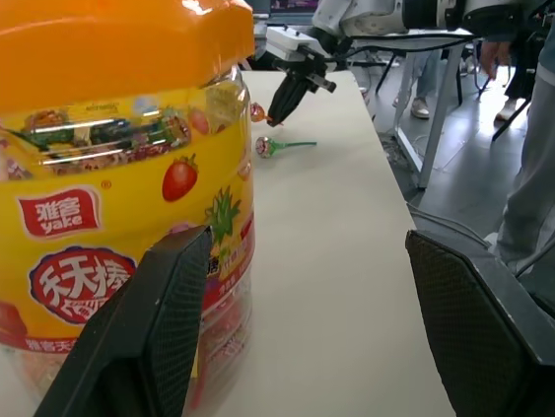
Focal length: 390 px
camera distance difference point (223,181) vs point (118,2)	1.6 inches
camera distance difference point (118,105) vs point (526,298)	1.4 inches
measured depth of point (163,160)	4.4 inches
